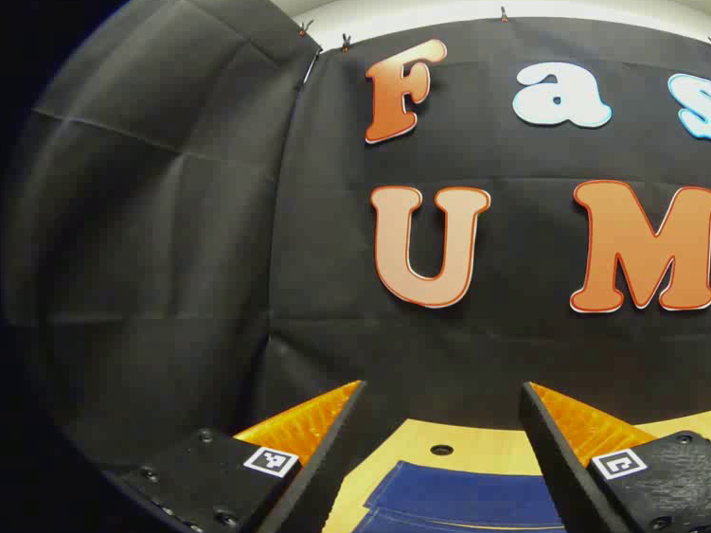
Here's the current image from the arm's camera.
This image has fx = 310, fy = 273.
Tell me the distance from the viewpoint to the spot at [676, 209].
34.4 cm.

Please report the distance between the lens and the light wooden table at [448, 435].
71.3 cm.

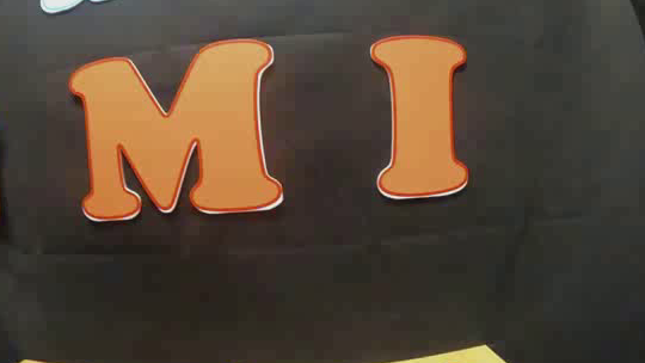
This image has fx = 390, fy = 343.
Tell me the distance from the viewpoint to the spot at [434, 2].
58.3 cm.

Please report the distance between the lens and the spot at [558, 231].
59.9 cm.

